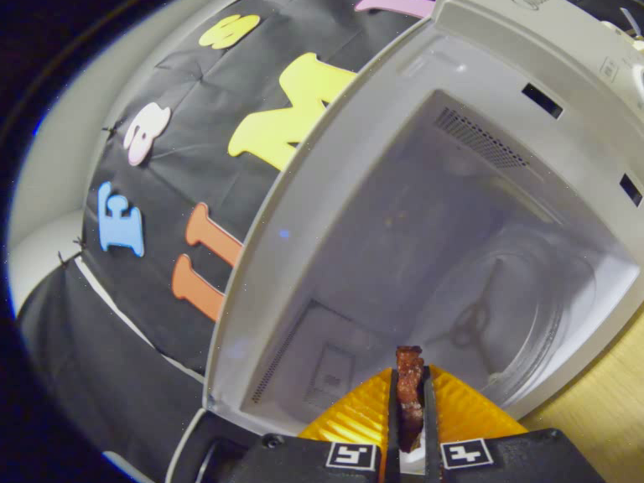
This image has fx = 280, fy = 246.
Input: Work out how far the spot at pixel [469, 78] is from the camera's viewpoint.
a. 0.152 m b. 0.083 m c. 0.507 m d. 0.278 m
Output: b.
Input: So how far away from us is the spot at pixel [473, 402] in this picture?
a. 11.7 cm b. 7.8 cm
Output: b.
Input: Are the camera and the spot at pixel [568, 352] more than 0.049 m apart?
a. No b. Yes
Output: b.
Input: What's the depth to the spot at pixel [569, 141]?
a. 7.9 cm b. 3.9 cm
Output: a.
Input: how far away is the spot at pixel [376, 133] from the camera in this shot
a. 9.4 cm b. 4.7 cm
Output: a.
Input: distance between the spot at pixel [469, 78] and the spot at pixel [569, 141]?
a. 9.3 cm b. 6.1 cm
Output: b.
